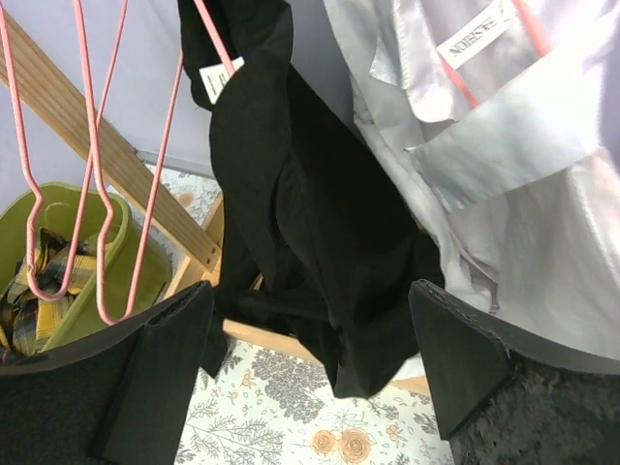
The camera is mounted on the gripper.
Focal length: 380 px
- In the actual world, the point at (200, 120) is how far from the point at (565, 170) in centimeters?
- About 63.4 cm.
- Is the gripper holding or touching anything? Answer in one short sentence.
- The gripper doesn't appear to be holding anything, as its jaws are open.
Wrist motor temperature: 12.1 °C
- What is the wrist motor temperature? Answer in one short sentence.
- The wrist motor temperature is 12.1 °C.
- Tell me the distance between the camera and the point at (416, 319). Measure in centimeters.
- About 13.7 cm.
- How far apart, point to point, are the point at (497, 43) and the black shirt at (310, 223) in centimeters?
- About 12.9 cm.
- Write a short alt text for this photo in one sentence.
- Black and silvery-grey garments hang beside empty pink hangers and a green basket, above a floral-patterned floor.
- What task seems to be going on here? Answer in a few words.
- Handling clothes on a rack
